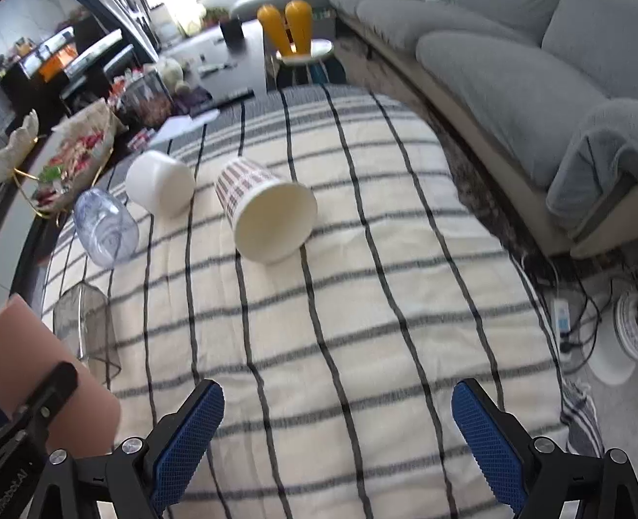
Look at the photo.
Query: Any idea how far the patterned paper cup @ [267, 220] is from the point at [150, 201], in millimeters? Answer in JSON.
Result: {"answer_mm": 156}
Query: How far is the white cup @ [159, 189] from me, looking through this camera, in millimeters? Answer in JSON.
Result: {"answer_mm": 277}
Query: Give a pixel on any cloth, and its distance along the optical axis in millimeters. Answer in JSON.
Result: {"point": [383, 355], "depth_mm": 206}
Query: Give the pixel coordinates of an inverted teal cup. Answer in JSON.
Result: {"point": null}
